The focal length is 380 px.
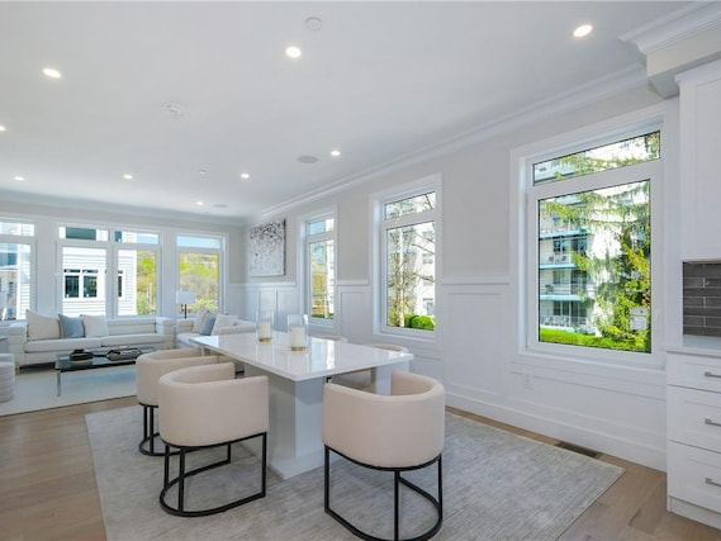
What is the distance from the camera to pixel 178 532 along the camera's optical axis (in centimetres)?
183

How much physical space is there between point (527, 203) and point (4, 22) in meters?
3.78

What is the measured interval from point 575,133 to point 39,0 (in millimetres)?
3527

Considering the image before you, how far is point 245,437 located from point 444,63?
266cm

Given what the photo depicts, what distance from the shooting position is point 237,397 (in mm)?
2070

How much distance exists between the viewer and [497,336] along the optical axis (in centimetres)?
347

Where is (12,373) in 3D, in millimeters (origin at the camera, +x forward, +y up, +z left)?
(4073, -1124, 3816)

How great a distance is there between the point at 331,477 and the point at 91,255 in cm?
654

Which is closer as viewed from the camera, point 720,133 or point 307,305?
point 720,133

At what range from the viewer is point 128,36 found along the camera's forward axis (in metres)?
2.21

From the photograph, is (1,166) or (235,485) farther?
(1,166)

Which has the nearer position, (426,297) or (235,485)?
(235,485)

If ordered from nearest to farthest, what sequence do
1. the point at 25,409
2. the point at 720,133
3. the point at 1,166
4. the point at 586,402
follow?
the point at 720,133 < the point at 586,402 < the point at 25,409 < the point at 1,166

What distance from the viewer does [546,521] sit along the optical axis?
1971 mm

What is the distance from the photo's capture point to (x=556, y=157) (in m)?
3.24

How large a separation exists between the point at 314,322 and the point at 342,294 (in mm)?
1000

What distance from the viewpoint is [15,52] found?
2.36 m

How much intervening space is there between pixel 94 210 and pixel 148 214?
34.3 inches

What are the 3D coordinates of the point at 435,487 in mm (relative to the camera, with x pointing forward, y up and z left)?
(2298, -1305, -449)

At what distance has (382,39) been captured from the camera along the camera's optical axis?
229 cm

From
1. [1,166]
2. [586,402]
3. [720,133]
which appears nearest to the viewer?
[720,133]

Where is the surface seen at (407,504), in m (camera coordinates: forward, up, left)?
(2.08, -1.28, -0.26)

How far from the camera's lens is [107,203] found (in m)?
6.66
